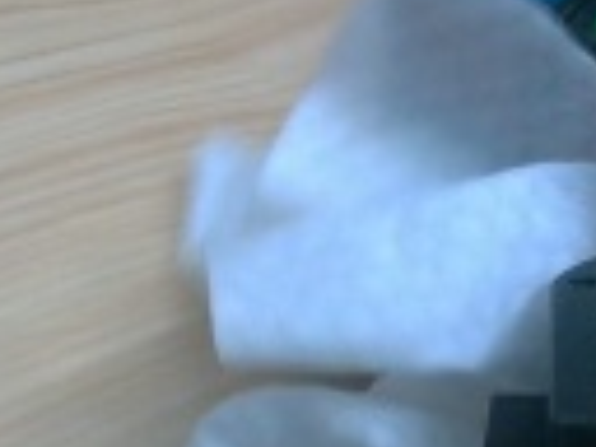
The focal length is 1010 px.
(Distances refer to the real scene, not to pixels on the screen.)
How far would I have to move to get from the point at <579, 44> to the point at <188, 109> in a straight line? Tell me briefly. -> Straight-line distance, the point at <579, 44> to the point at <188, 109>: 8.4cm.
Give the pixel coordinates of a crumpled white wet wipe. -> <398, 249>
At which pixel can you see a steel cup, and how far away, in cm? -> I don't see any steel cup in this image.
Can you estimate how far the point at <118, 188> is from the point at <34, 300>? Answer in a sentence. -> A string stretched from the point at <34, 300> to the point at <118, 188> would measure 2.1cm.
